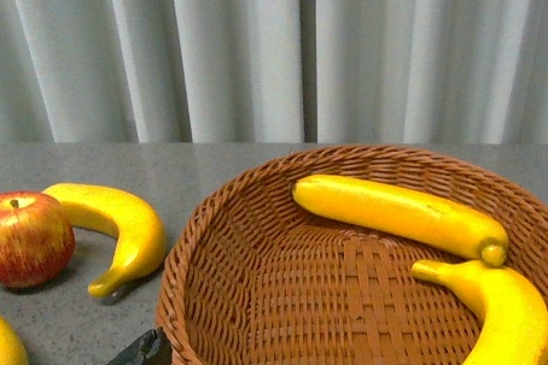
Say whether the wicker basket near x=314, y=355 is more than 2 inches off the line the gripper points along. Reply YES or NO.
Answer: YES
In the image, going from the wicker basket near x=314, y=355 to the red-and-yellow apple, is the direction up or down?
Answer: up
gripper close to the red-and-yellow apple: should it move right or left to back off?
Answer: right
